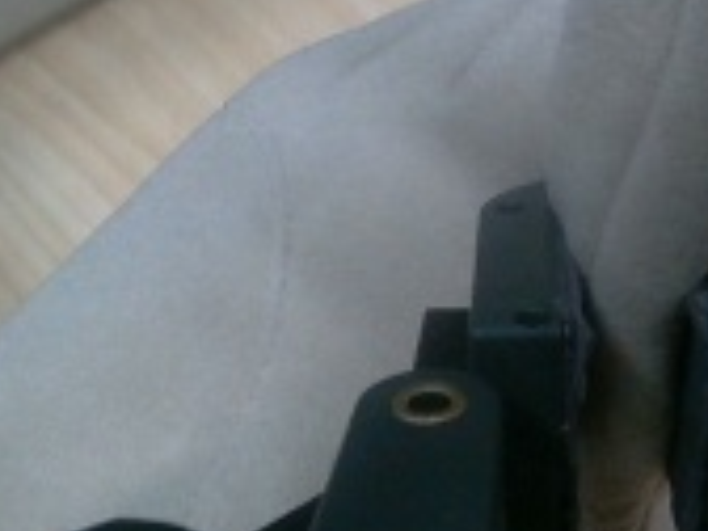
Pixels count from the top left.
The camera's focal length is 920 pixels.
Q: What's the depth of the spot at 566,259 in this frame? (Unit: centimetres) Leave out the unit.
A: 8.8
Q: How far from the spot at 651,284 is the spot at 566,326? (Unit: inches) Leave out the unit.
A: 0.5
